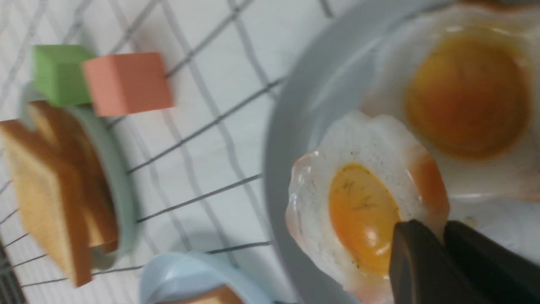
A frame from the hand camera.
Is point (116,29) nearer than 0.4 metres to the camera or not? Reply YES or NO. YES
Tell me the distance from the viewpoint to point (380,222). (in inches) Roughly 5.0 inches from the viewpoint.
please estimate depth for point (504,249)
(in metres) Estimated at 0.085 metres.
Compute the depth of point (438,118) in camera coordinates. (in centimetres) 13.6 centimetres, roughly.
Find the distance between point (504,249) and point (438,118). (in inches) They're about 2.4 inches apart.
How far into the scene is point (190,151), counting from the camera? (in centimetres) I'd estimate 25.6 centimetres.
